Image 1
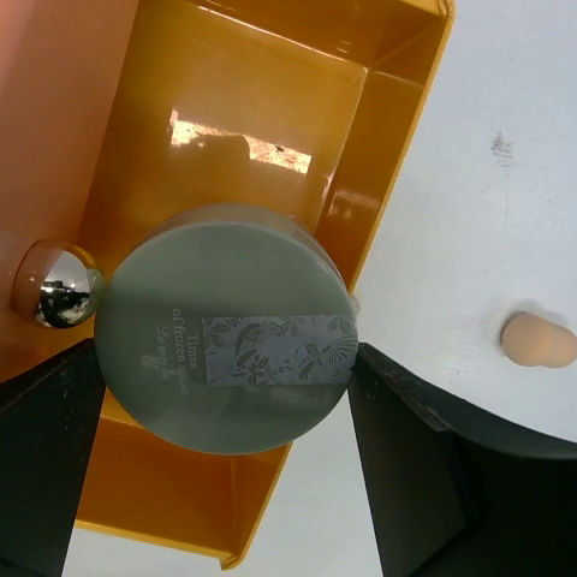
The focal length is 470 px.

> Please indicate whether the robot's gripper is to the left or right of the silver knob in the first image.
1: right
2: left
1
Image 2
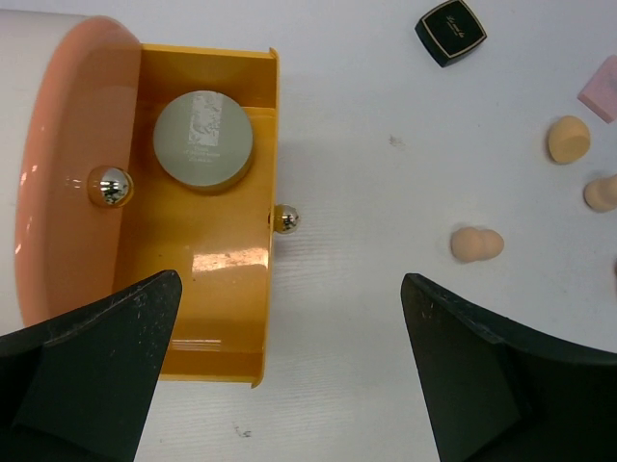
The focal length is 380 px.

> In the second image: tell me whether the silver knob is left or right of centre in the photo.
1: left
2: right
1
